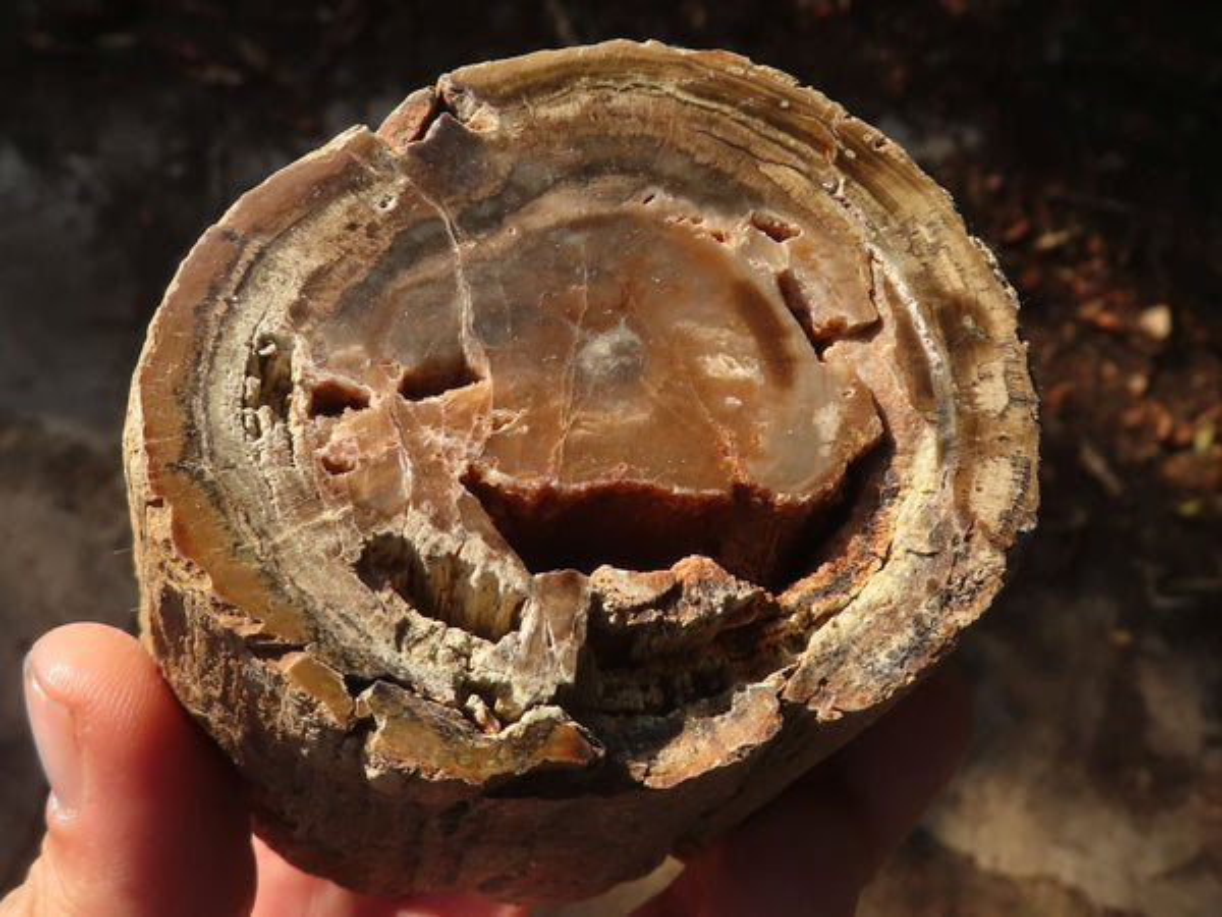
Query: In this image, is the petrified wood specimen narrower than 1 inch? True or false?
Result: False
Query: Report the depth value at the petrified wood specimen. Measure in inches.
Result: ~6.5 inches
